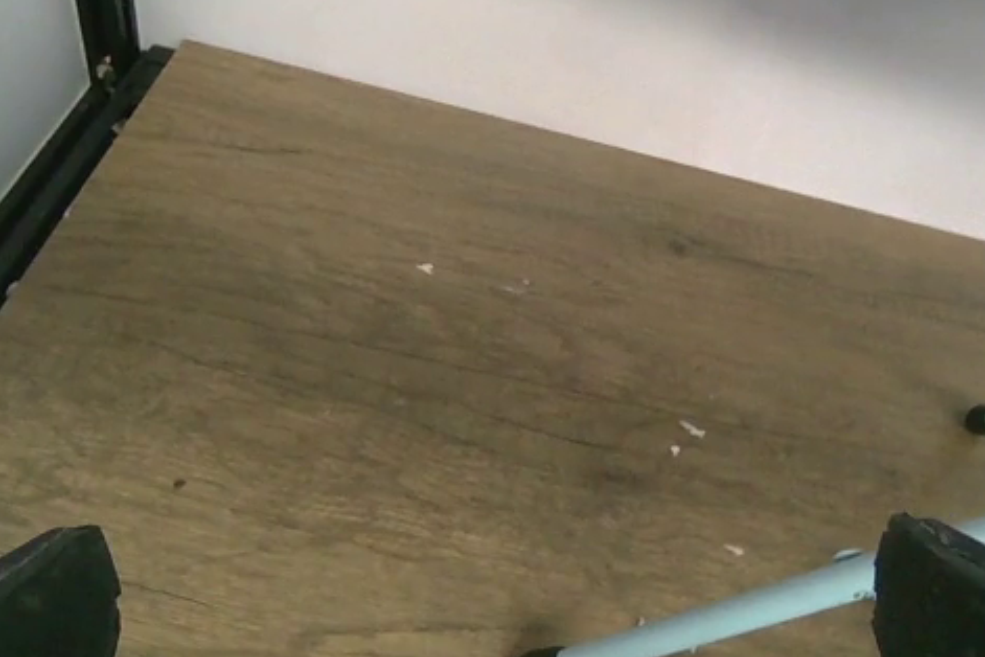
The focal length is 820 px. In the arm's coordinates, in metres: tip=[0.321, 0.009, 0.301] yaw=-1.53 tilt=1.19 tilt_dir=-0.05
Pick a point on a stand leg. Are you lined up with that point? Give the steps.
Stand leg: pixel (753, 612)
Going straight down, the gripper lands: below the picture
Gap right in the picture ≈ 0.133 m
Gap up in the picture ≈ 0.069 m
Picture right, in the arm's axes = (cos(yaw), sin(yaw)) = (cos(-1.53), sin(-1.53)) = (0.041, -0.999)
Picture up, in the arm's axes = (-sin(yaw), cos(yaw)) = (0.999, 0.041)
Move = gap right × picture right + gap up × picture up = 0.133 × (0.041, -0.999) + 0.069 × (0.999, 0.041) = (0.074, -0.130) m
Goal = tip + move = (0.321, 0.009) + (0.074, -0.130) = (0.395, -0.121) m
Distance to move = √(0.074² + (-0.130)²) = 0.150 m
Lined up (within 0.02 m)? 0.150 ≥ 0.02, so no
